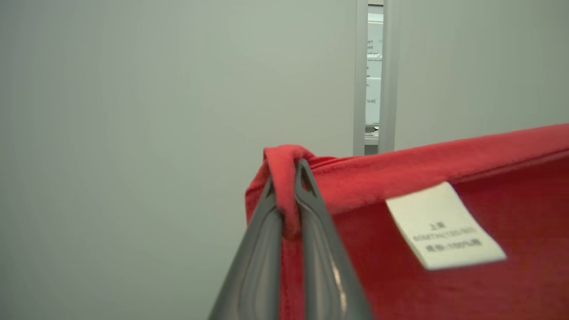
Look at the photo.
- viewer distance to the spot at pixel [327, 88]: 51.5cm
- the spot at pixel [386, 81] z distance from camera: 50.7cm
- the spot at pixel [325, 131] observed depth: 52.7cm
- the spot at pixel [72, 277] camera depth: 55.3cm
- the spot at pixel [449, 110] depth estimate: 51.7cm
- the spot at pixel [182, 159] depth from viewpoint: 52.4cm
